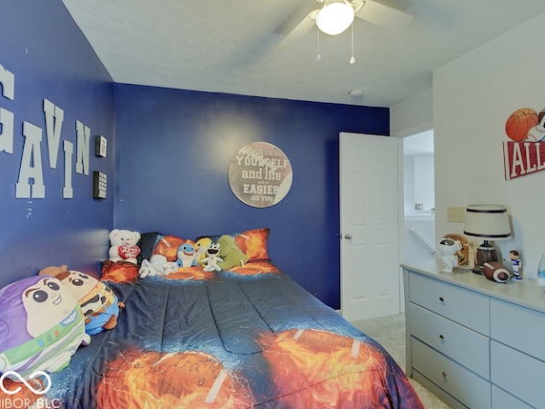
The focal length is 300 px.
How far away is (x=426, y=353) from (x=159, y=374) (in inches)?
68.6

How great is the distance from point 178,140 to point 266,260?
1430mm

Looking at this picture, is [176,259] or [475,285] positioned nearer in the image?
[475,285]

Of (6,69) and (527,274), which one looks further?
(527,274)

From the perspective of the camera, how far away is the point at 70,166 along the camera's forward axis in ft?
5.79

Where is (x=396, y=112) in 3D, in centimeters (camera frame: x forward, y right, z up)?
(341, 142, 105)

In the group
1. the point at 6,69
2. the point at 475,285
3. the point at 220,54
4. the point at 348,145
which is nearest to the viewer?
the point at 6,69

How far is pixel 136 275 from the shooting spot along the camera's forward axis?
2.37m

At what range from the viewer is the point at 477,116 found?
84.3 inches

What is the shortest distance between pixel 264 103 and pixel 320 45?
3.81 feet

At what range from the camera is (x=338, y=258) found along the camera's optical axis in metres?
3.39

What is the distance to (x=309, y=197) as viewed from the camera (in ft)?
10.9

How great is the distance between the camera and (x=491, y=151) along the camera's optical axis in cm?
206

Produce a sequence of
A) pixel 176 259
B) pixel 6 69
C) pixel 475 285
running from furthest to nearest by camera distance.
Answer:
pixel 176 259, pixel 475 285, pixel 6 69

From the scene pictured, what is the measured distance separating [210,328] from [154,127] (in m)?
2.12

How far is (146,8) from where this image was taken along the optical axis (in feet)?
5.51

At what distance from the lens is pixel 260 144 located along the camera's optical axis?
10.3 feet

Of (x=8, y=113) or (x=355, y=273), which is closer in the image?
(x=8, y=113)

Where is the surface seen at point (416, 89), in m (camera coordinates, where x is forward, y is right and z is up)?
(2.90, 1.41, 1.12)

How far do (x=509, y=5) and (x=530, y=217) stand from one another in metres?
1.23

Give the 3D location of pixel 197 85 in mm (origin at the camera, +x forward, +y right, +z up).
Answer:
(2840, -700, 1121)

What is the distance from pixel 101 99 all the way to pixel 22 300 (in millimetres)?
1822

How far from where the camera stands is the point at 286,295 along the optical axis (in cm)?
189
